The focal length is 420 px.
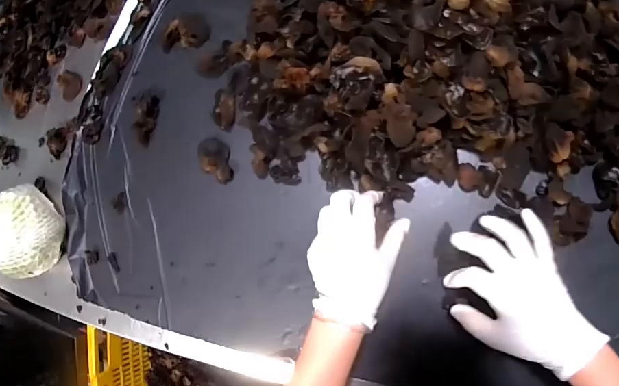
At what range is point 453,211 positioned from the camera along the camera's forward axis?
407 millimetres

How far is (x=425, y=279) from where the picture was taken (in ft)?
1.33

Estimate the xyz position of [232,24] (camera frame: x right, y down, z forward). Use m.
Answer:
(-0.102, -0.203, 0.480)

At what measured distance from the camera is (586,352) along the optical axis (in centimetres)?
27.2

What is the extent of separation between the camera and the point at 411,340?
1.331 feet

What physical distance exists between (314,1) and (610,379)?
0.44 metres

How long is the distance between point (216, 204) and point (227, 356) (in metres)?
0.17

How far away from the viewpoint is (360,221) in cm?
38.3

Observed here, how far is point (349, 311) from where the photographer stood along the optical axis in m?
0.37

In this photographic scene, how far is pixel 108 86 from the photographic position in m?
0.51

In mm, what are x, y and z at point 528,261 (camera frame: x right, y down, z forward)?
(186, 56, 323)

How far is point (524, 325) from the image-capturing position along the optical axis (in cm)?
30.1

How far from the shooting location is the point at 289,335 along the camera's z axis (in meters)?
0.45

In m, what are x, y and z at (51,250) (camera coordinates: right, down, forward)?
(-0.353, 0.058, 0.488)
